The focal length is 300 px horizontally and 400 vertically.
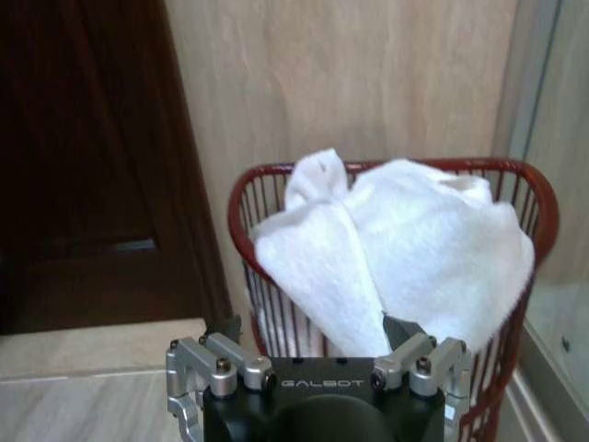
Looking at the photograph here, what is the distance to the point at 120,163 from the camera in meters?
0.614

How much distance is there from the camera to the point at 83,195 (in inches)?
25.37

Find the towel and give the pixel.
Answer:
(405, 249)

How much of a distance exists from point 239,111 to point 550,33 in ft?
1.403

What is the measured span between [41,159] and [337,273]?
0.684 meters

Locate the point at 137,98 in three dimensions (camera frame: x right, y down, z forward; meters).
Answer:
(-0.303, -0.183, 0.561)

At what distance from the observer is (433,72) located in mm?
440

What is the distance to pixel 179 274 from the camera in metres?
0.711

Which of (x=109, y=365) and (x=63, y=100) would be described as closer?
(x=63, y=100)

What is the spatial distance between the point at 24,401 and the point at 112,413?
254 mm

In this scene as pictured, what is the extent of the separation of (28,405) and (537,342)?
3.422 ft

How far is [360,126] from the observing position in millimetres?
473

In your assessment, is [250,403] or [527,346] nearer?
[250,403]

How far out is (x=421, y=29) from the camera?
16.50 inches

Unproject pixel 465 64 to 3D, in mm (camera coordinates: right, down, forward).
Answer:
(245, -180, 436)

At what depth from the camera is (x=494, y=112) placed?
0.460 meters

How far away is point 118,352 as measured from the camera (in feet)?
2.462

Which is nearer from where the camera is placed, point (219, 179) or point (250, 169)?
point (250, 169)
